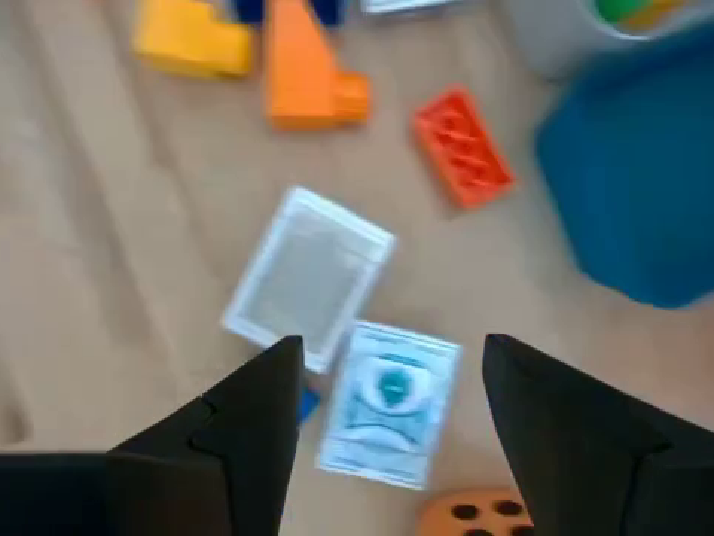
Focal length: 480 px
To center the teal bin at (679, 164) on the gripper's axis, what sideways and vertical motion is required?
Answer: 20.0 centimeters right / 1.3 centimeters up
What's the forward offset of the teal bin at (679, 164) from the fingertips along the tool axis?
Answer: 21.0 centimeters
